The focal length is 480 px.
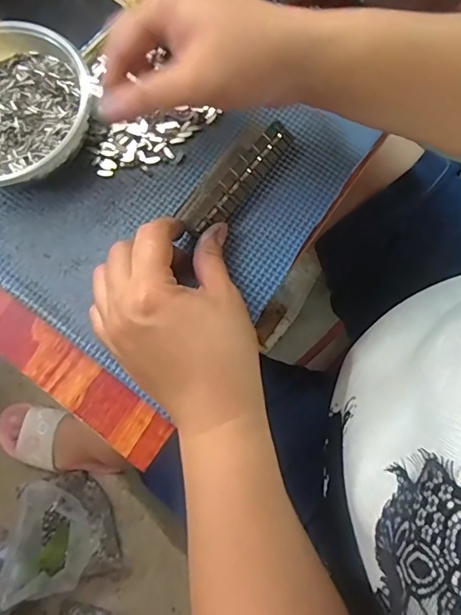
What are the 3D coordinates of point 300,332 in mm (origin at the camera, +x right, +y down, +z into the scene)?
(161, 51, 1083)

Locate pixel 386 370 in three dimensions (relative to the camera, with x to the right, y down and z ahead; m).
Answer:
(0.112, 0.043, 0.343)

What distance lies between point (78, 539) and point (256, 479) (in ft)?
2.319

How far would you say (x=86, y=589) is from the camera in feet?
3.105

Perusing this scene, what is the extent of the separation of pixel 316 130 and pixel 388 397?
18.9 centimetres

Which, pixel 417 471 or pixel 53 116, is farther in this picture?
pixel 53 116

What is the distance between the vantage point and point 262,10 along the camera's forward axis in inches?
8.26

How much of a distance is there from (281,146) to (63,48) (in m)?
0.160

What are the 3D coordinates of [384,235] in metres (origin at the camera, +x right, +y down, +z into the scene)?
(0.158, -0.075, 0.468)

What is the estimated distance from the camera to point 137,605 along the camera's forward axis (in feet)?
3.111

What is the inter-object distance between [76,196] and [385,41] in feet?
0.735

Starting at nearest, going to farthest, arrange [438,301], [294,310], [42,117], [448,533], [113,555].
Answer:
[448,533] < [42,117] < [438,301] < [113,555] < [294,310]

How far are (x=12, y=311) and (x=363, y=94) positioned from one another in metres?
0.266

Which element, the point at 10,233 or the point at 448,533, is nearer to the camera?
the point at 448,533

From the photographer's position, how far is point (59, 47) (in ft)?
1.000

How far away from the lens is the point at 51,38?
0.987 ft

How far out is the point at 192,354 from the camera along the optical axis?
0.253 m

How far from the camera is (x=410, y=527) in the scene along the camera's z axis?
20.3 cm

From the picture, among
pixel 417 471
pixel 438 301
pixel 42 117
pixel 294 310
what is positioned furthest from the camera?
pixel 294 310

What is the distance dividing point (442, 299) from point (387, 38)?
0.222m

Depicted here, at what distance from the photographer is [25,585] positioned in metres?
0.865

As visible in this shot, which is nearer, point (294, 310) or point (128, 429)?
point (128, 429)

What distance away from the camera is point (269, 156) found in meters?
0.317
